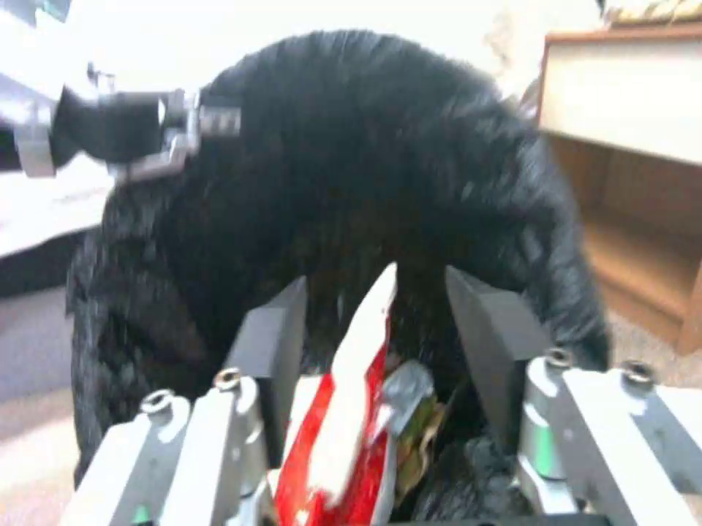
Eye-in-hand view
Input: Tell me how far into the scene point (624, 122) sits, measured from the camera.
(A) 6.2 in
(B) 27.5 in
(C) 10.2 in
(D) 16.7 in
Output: (B)
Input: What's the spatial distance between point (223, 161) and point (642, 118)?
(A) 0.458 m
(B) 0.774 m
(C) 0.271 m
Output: (B)
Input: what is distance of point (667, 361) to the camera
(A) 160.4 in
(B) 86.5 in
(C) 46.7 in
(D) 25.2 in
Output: (D)
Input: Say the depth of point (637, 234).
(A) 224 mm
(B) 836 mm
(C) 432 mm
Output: (B)
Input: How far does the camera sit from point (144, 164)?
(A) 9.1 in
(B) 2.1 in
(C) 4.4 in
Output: (A)
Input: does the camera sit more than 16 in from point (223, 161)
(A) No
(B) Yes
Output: (A)
